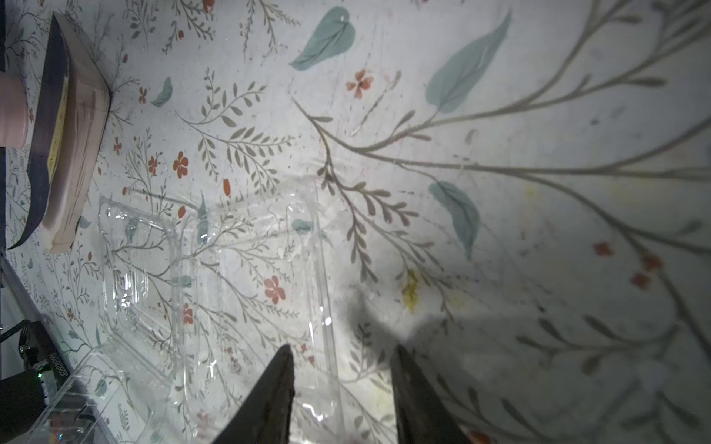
By my estimate, the book at (65, 134) is 208 mm from the camera.
From the lens, point (232, 119) is about 140 mm away.
Going straight from point (340, 288) to the book at (65, 134) covers 267 mm.
Point (76, 359) lies at a distance from point (435, 91) of about 436 mm.
Seen from the camera, point (489, 347) lies at a depth of 86 mm.
The depth at point (340, 288) is 113 mm.
The distance from the camera to point (48, 390) comes out to 290 mm.
